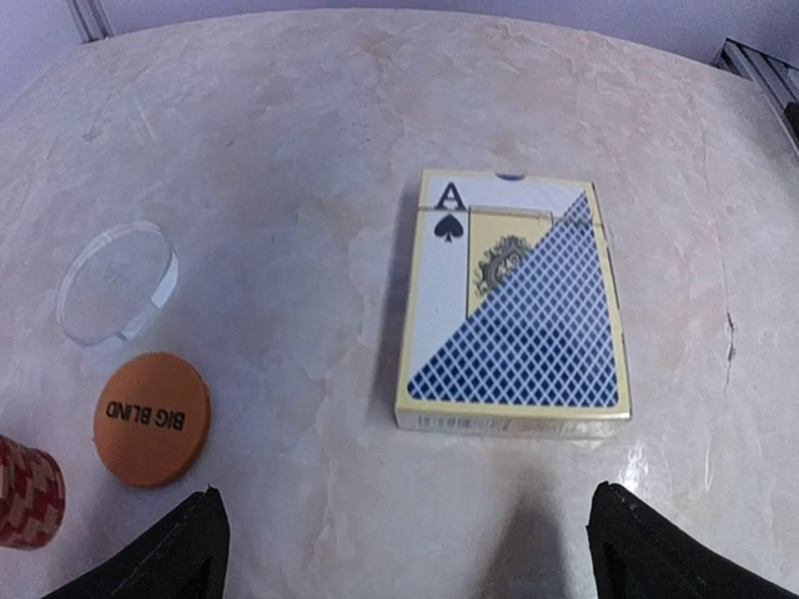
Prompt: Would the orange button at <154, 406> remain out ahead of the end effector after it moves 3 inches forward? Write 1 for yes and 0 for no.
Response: 0

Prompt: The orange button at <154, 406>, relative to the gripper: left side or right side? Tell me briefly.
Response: Left, no doubt.

